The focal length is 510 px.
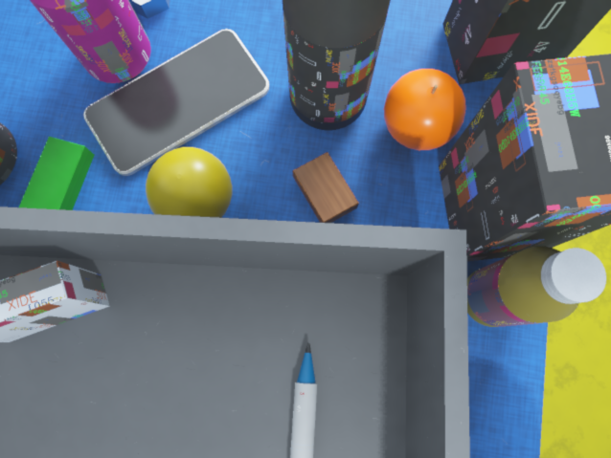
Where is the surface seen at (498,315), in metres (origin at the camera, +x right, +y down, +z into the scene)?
(0.135, 0.060, 0.357)

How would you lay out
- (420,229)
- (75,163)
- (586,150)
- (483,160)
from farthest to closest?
(75,163)
(483,160)
(420,229)
(586,150)

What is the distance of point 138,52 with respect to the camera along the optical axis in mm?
438

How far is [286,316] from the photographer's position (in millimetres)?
412

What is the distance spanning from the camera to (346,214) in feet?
1.42

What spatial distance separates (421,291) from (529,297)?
74mm

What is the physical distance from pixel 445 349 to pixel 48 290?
25.9cm

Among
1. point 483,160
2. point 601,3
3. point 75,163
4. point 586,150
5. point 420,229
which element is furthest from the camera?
point 75,163

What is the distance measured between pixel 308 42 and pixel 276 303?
202 mm

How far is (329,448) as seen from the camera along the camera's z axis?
0.39 meters

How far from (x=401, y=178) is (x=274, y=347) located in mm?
178

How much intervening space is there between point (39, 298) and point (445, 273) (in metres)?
0.26

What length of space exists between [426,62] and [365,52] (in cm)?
14.6

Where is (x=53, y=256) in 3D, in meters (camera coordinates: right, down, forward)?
(-0.206, 0.023, 0.418)

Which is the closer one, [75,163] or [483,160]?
[483,160]

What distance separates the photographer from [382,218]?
0.43 metres

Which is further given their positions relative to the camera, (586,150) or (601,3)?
(601,3)

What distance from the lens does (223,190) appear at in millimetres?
389

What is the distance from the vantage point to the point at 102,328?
411mm

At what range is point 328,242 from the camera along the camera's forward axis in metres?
0.31

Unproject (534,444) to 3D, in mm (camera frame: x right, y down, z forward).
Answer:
(176, 166, 393)

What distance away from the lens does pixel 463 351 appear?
0.957ft
